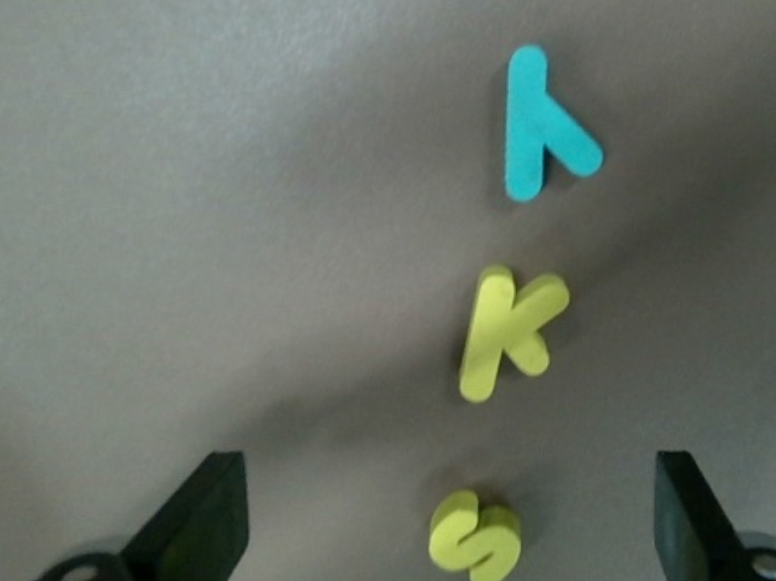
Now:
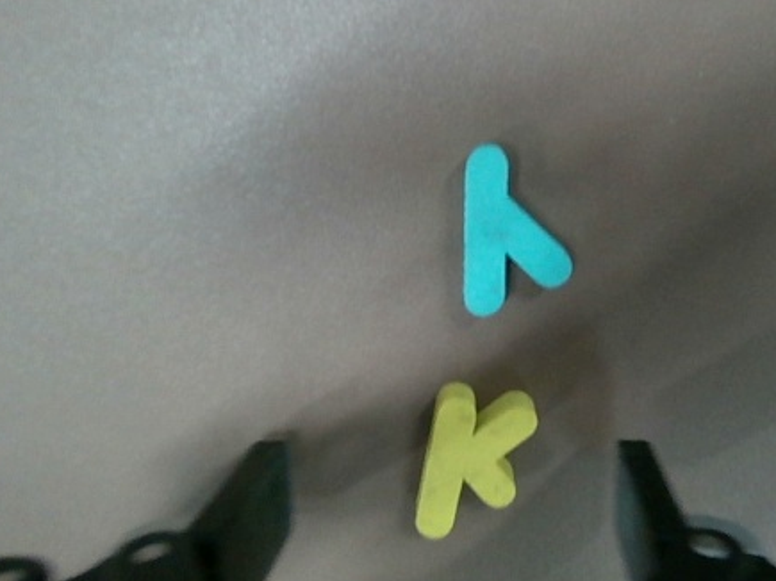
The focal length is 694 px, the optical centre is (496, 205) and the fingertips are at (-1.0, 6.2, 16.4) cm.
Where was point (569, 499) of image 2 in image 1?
[598, 373]
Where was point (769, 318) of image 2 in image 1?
out of view
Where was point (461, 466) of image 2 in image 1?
[500, 337]
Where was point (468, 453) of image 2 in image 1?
[507, 325]
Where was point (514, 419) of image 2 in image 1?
[549, 296]
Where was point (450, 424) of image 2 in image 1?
[491, 298]
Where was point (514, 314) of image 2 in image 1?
[551, 201]
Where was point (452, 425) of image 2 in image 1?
[493, 299]
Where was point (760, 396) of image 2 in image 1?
[771, 284]
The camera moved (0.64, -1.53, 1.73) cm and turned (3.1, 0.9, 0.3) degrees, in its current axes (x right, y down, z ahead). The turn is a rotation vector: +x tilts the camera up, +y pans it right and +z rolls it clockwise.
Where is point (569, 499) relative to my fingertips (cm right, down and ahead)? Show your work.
Same point in image 1: (598, 373)
Lens distortion: small
Corrected for the turn = (598, 373) rotated by (-3.1, -0.9, -0.3) degrees = (589, 412)
Parallax in y = 412 - 499 = -87 px
Pixels from centre = 412 - 205 = 207 px
Depth = (focal length * move down - pixels from centre * move ahead) / parallax = (694 * (-1.53) - 207 * 1.73) / (-87) = (-1061.82 - 358.11) / (-87) = -1419.93 / (-87) = 16.3 cm
Right of the camera = (x - centre x) * depth / focal length = (569 - 496) * 16.3 / 694 = 1.7 cm
Down from the camera = (y - centre y) * depth / focal length = (499 - 205) * 16.3 / 694 = 6.9 cm
Offset = (right, down, depth) - fingertips = (1.7, 6.9, 16.3) - (-1.0, 6.2, 16.4) = (2.7, 0.7, -0.1) cm
Would closing now pinch that exact spot? maybe
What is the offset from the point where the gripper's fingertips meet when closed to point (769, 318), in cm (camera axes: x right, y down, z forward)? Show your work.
Same point in image 1: out of view, so can't triangulate
Depth: about 15.6 cm
Right of the camera = (x - centre x) * depth / focal length = (769 - 496) * 15.6 / 694 = 6.1 cm
Down from the camera = (y - centre y) * depth / focal length = (318 - 205) * 15.6 / 694 = 2.5 cm
Offset = (right, down, depth) - fingertips = (6.1, 2.5, 15.6) - (-1.0, 6.2, 16.4) = (7.1, -3.7, -0.8) cm
Would closing now pinch that exact spot? no
